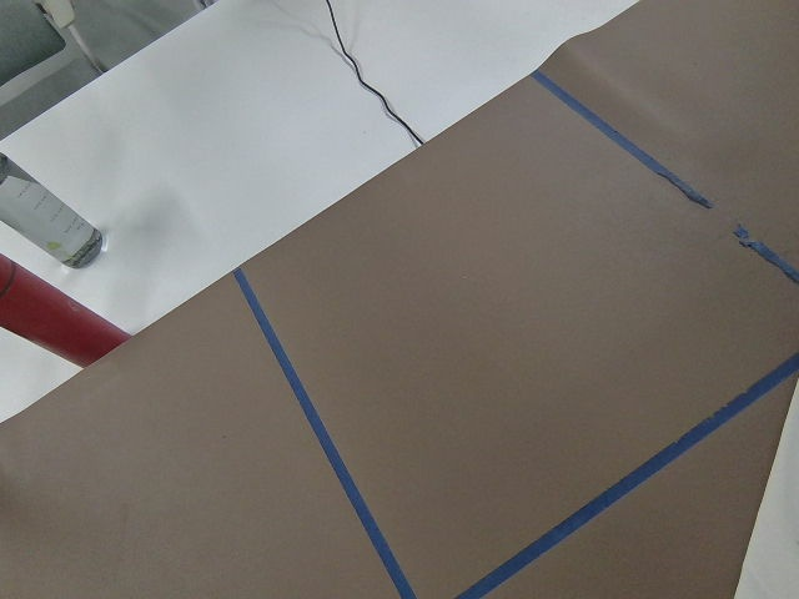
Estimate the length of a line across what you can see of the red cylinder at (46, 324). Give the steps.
True span ≈ 6.0 cm
Edge pixels: (35, 343), (65, 295)
Span in pixels = √((65 - 35)² + (343 - 295)²) = 57 px
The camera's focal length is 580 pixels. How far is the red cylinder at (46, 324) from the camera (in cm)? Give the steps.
Distance from the camera = focal length · true span / span in pixels = 580 · 6.0 / 57 = 61.1 cm
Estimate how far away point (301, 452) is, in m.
0.52
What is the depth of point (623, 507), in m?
0.43
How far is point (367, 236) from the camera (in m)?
0.61
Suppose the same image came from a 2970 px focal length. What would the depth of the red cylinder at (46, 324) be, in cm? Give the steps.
Distance from the camera = focal length · true span / span in pixels = 2970 · 6.0 / 57 = 312.6 cm
